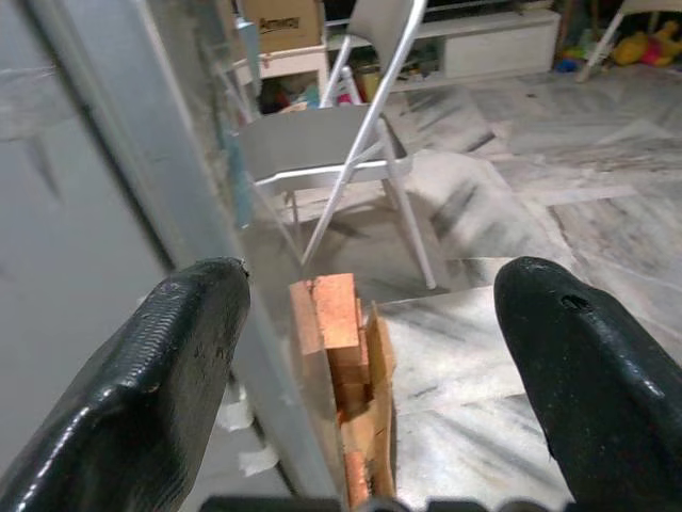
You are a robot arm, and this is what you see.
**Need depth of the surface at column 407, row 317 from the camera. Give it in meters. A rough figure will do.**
1.12 meters

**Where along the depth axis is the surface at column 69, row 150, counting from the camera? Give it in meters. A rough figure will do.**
0.20 meters

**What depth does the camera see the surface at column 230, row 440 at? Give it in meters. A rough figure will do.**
0.38 meters

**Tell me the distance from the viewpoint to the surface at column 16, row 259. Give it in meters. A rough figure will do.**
0.24 meters

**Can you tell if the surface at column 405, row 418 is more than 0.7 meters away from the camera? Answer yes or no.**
yes

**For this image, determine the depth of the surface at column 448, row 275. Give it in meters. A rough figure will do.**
1.23 meters

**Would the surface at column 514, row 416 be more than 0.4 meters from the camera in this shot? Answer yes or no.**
yes

